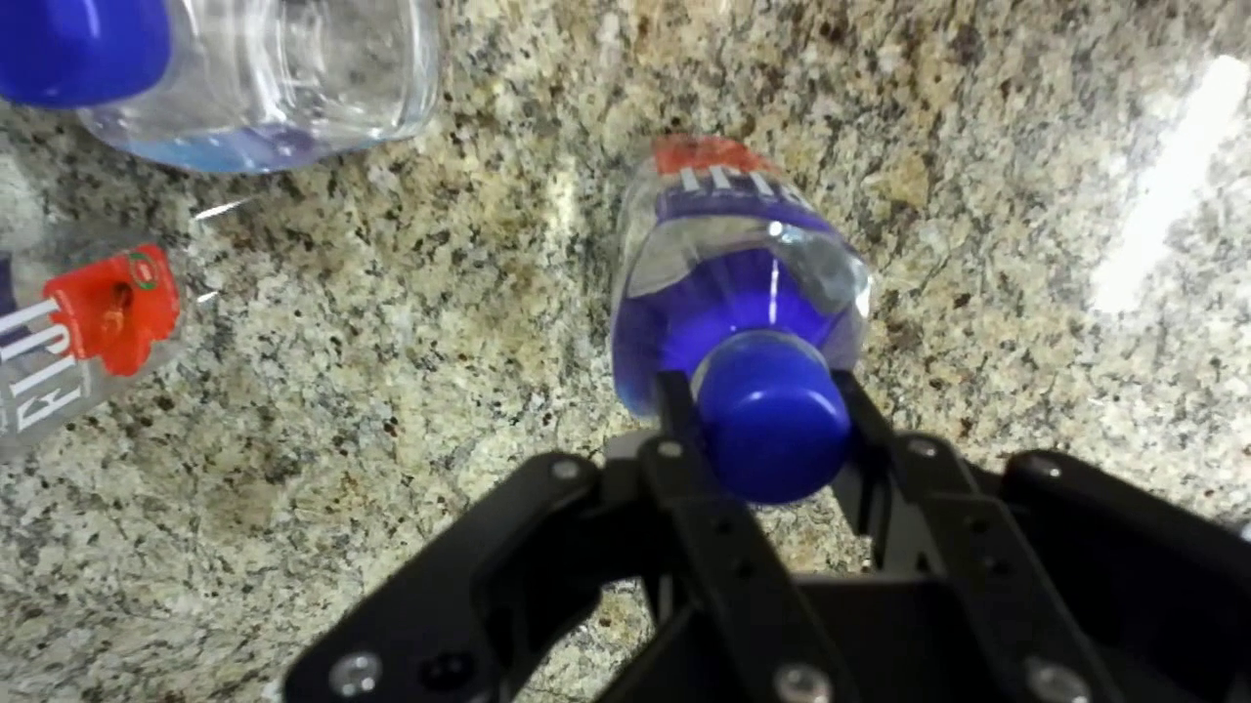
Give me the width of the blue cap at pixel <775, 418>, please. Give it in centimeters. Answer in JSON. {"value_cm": 2.7}
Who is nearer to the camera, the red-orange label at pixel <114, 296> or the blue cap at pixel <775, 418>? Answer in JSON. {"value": "blue cap"}
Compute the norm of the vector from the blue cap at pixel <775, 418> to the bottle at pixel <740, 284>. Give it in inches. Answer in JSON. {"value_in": 1.6}
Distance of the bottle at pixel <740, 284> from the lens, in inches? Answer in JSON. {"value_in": 6.5}
